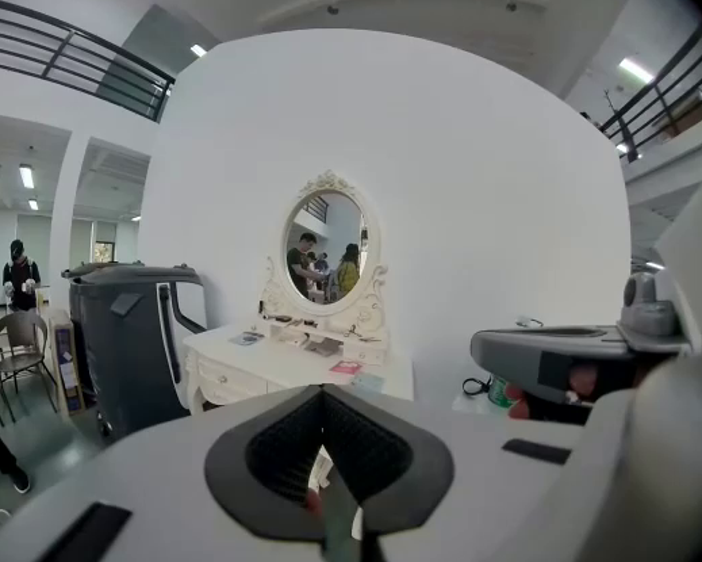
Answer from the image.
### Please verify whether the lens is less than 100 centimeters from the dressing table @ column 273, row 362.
yes

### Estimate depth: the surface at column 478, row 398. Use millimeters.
roughly 606 millimeters

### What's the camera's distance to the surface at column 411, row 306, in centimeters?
roughly 88.3 centimeters

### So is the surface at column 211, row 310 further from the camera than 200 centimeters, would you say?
no

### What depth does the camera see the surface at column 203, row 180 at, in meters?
roughly 1.181 meters

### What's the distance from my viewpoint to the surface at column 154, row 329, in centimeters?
roughly 68.6 centimeters

